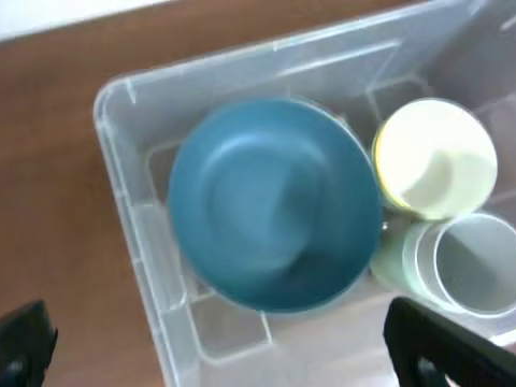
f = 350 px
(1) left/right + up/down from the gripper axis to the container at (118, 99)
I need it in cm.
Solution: left: 8.3 centimetres; up: 1.8 centimetres
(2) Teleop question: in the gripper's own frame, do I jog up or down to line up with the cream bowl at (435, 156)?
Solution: down
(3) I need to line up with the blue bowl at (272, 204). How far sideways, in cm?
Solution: right: 5.2 centimetres
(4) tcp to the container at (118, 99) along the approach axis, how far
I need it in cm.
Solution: 21.3 centimetres
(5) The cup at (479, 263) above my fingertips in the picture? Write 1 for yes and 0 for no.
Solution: 1
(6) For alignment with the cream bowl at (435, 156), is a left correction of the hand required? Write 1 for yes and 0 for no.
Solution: 0
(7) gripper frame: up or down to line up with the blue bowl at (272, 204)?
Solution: down
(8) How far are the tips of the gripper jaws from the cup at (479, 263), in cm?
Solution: 29.8 centimetres
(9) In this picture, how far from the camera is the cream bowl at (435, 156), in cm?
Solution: 39.1 centimetres
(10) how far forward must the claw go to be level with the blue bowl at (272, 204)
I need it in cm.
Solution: 25.7 centimetres
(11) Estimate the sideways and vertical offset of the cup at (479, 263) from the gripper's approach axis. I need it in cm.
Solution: right: 21.9 centimetres; down: 11.1 centimetres
